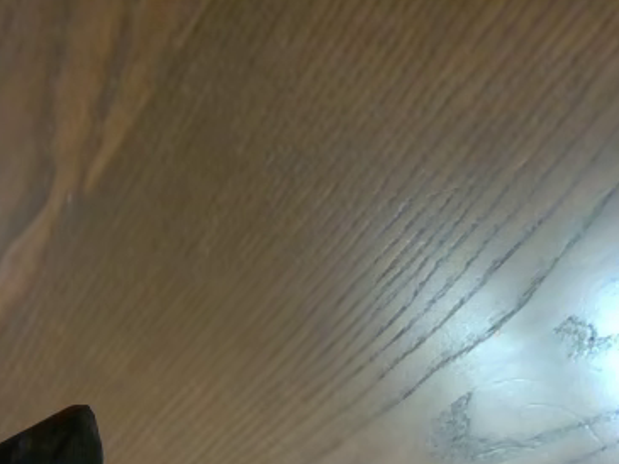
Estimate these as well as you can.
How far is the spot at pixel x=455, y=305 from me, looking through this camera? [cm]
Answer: 21.7 cm
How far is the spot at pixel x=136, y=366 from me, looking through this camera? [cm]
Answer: 27.9 cm
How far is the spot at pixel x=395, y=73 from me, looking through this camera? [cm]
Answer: 19.2 cm
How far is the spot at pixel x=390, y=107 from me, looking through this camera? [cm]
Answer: 19.7 cm
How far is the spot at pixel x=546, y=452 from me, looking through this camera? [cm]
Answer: 23.0 cm
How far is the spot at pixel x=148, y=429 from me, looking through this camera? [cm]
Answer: 29.3 cm
